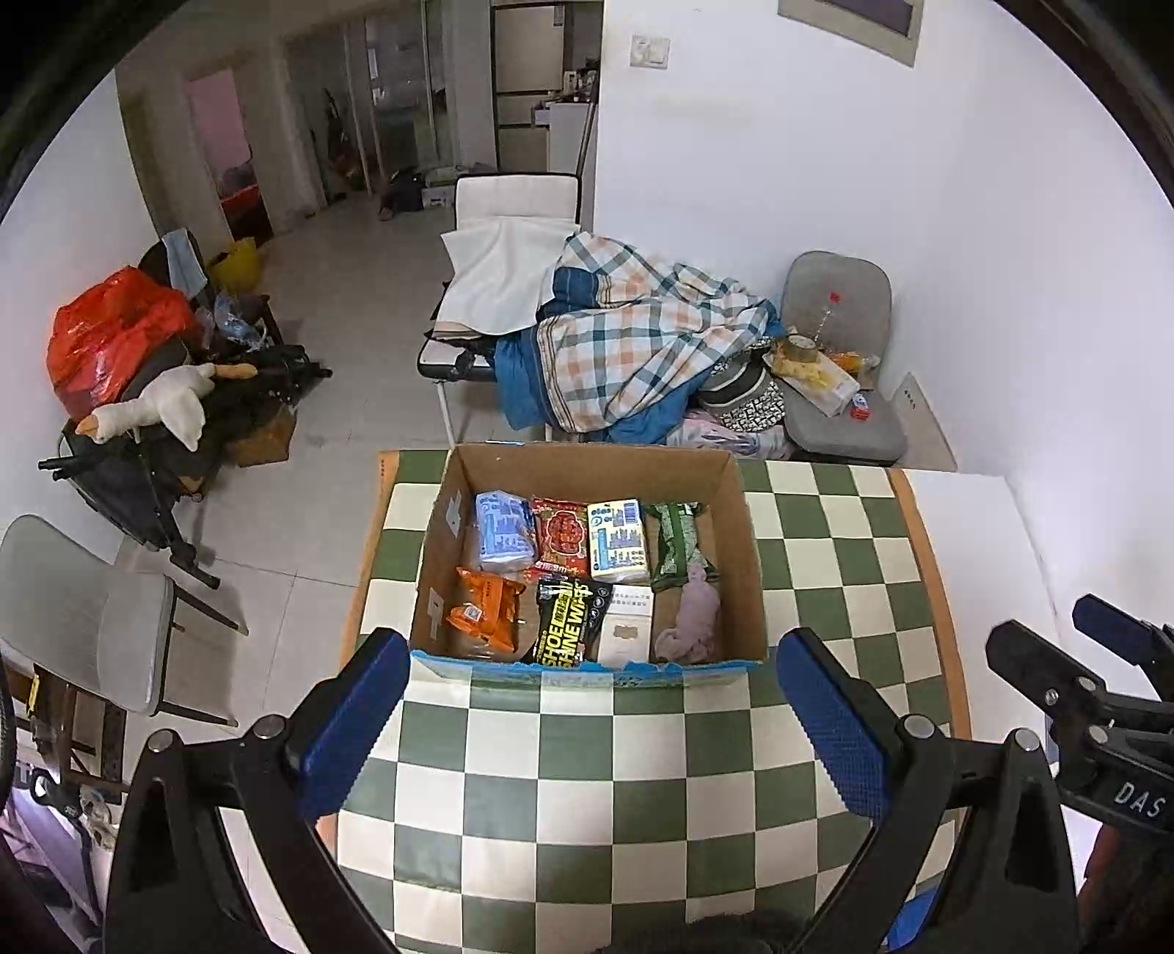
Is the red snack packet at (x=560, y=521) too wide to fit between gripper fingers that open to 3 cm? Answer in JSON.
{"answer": true}
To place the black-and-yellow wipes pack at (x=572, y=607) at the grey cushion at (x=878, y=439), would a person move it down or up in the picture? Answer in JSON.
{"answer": "up"}
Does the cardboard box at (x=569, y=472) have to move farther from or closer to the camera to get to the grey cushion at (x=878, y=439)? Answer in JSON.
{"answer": "farther"}
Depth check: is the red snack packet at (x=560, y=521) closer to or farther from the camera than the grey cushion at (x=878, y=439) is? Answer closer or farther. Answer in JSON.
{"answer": "closer"}
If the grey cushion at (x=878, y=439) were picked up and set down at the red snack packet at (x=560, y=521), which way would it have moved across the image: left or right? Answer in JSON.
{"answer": "left"}
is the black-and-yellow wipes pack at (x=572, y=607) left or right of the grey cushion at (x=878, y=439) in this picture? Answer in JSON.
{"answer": "left"}
